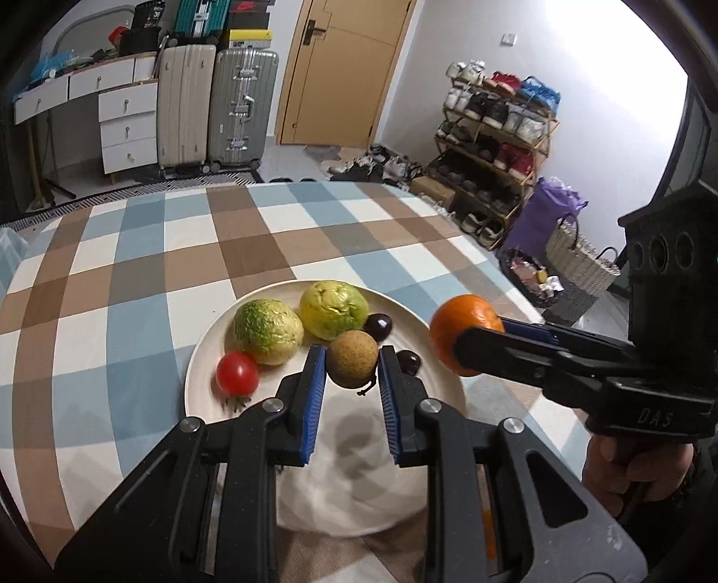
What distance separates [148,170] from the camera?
116.8 cm

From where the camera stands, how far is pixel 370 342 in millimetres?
123

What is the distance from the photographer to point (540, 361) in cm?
9.2

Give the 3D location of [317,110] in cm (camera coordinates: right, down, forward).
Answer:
(-28.0, -138.4, 192.0)

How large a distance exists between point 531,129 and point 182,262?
1519 millimetres

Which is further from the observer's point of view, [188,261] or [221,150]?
[221,150]

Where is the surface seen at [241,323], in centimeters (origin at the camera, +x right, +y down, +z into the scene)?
(-7.4, 2.8, 17.2)

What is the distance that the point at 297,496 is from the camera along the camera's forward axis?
0.420ft

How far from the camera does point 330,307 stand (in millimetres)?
197

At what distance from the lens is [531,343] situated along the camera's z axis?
0.10 metres

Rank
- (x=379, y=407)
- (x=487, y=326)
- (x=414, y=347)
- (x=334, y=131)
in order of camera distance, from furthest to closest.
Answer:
(x=334, y=131), (x=414, y=347), (x=379, y=407), (x=487, y=326)

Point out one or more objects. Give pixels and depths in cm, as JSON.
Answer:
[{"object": "tangerine", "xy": [458, 323], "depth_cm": 12.1}, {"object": "red cherry tomato", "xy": [237, 378], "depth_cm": 15.4}, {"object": "small brown round fruit", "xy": [352, 364], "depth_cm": 11.8}, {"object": "white plate", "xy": [198, 372], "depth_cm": 15.4}]

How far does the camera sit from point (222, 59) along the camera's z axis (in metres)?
0.96

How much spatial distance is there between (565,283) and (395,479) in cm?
105.5

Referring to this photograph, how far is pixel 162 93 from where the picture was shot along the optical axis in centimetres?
90.4

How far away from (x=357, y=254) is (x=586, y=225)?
155.0 cm

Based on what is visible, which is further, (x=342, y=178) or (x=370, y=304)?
(x=342, y=178)

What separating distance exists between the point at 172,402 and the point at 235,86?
153.5cm
